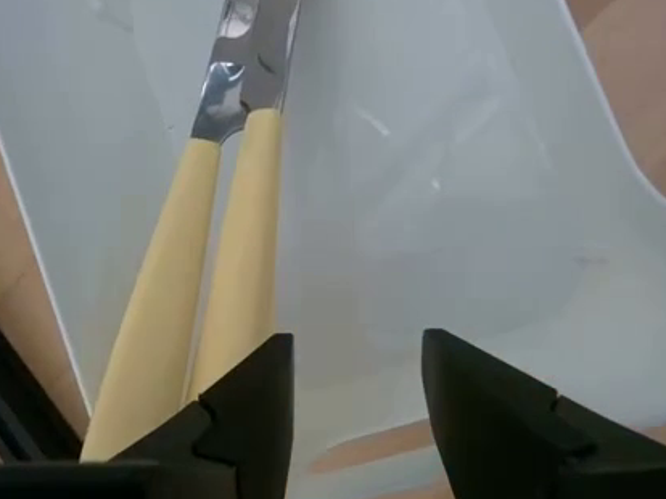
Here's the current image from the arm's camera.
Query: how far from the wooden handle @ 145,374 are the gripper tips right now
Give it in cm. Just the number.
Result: 4.7
